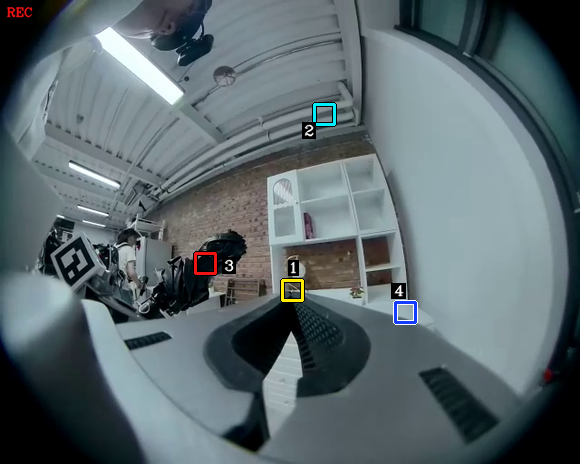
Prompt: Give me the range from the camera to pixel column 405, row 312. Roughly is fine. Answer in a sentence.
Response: In this image, the depth of pixel column 405, row 312 is roughly 2 feet.

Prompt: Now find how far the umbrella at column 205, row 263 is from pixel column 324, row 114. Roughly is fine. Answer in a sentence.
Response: The Euclidean distance from pixel column 324, row 114 to the umbrella at column 205, row 263 measures 6 feet.

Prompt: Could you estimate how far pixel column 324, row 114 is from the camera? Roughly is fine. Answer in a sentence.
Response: From the viewpoint of this photo, pixel column 324, row 114 is 4 feet away.

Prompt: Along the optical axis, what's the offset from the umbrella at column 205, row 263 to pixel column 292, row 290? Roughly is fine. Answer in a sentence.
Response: With the umbrella at column 205, row 263 set to zero depth, pixel column 292, row 290 sits at 4 feet.

